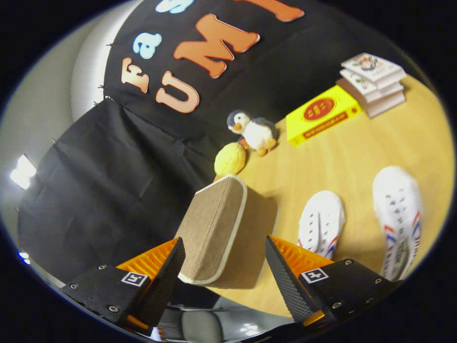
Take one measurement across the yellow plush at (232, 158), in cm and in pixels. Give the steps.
Actual size ≈ 13.6 cm
Edges: (215, 161), (245, 156)
Size in the image = sqrt((245 - 215)^2 + (161 - 156)^2) = 30 px
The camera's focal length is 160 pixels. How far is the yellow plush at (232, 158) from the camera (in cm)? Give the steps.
Depth = focal length * actual size / size in the image = 160 * 13.6 / 30 = 72.5 cm
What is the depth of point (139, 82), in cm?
77.6
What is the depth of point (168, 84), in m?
0.757
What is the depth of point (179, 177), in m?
1.170
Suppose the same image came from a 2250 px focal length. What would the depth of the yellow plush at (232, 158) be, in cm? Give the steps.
Depth = focal length * actual size / size in the image = 2250 * 13.6 / 30 = 1020.0 cm
